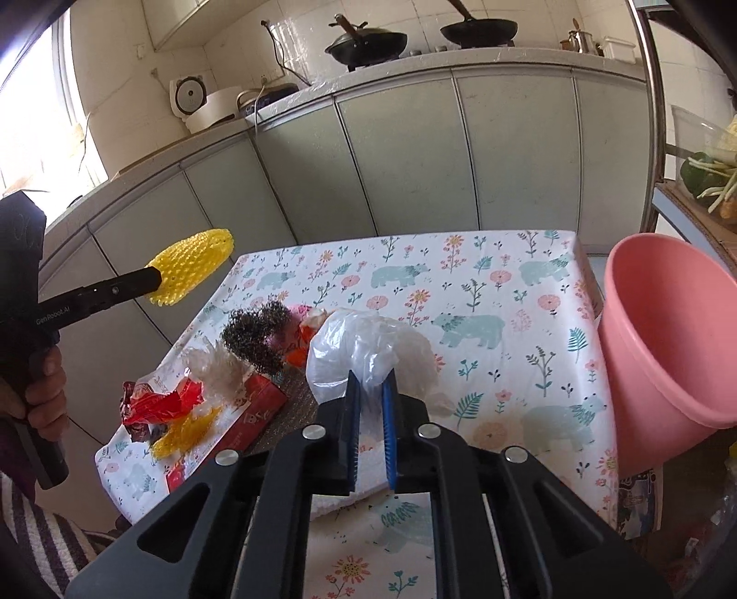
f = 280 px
**Question:** In this picture, how far from the camera is the spot at (192,123)?
**Answer:** 103.1cm

**Question:** Check whether the distance from the camera to the spot at (254,321) exceeds 11cm.
**Answer:** yes

**Question:** what is distance of the spot at (529,438) to the camera
**Answer:** 15.2cm

**Question:** Report the depth value at the spot at (241,266).
**Answer:** 46.0cm

**Question:** How far off is the spot at (140,366) from whoever took this picture?
**Answer:** 55.4cm

**Question:** What distance separates the spot at (517,153) from the camera?
**Answer:** 73.1cm

**Question:** Please estimate how far the spot at (517,153) lies from the spot at (254,321).
**Answer:** 91.2cm

**Question:** How far apart are the spot at (192,123) and the spot at (380,92) in real space, point to point?
**Answer:** 104.0cm

